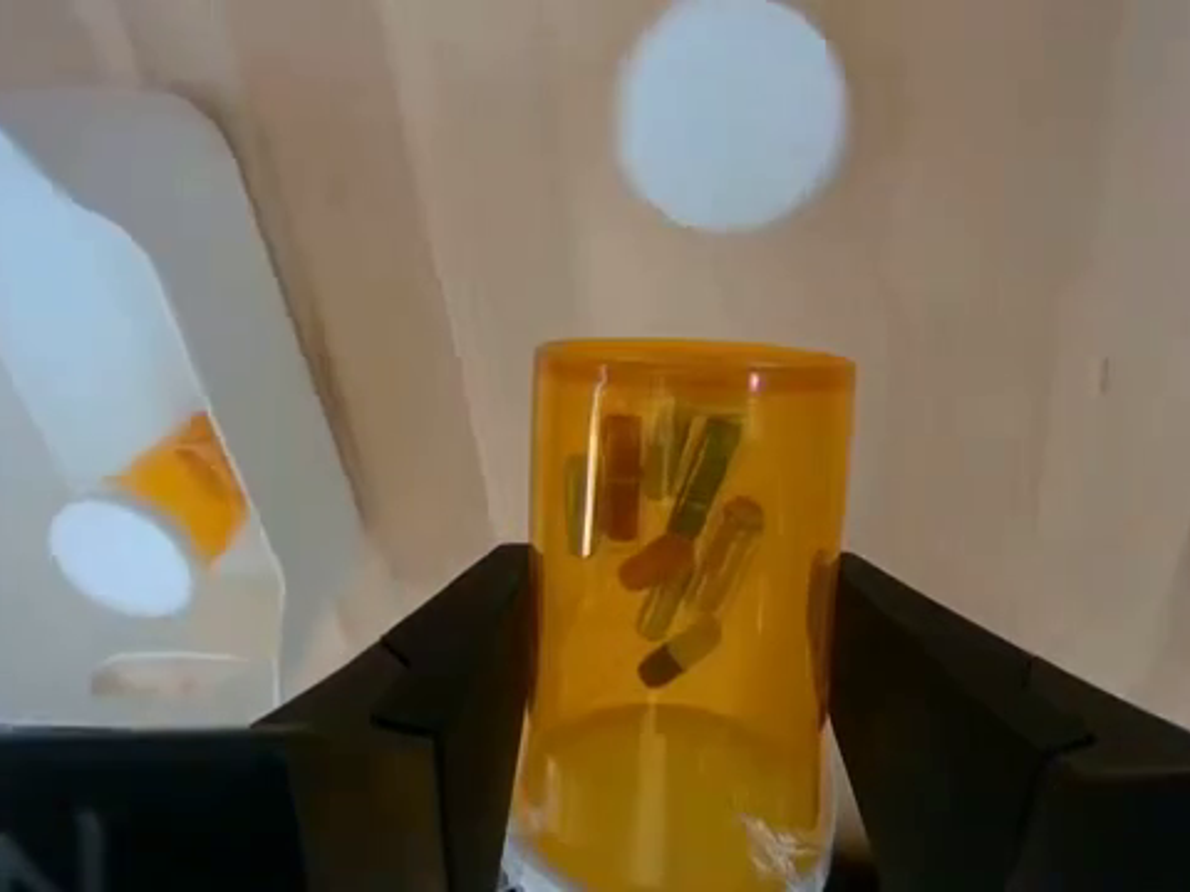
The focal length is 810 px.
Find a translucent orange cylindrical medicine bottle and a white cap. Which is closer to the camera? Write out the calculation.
Translucent orange cylindrical medicine bottle: at (692, 432), depth ≈ 8.8 cm
White cap: at (120, 548), depth ≈ 22.9 cm
Comparison: 8.8 < 22.9
Closer to the camera: translucent orange cylindrical medicine bottle
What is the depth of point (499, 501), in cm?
28.9
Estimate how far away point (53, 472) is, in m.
0.310
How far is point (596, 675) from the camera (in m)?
0.090
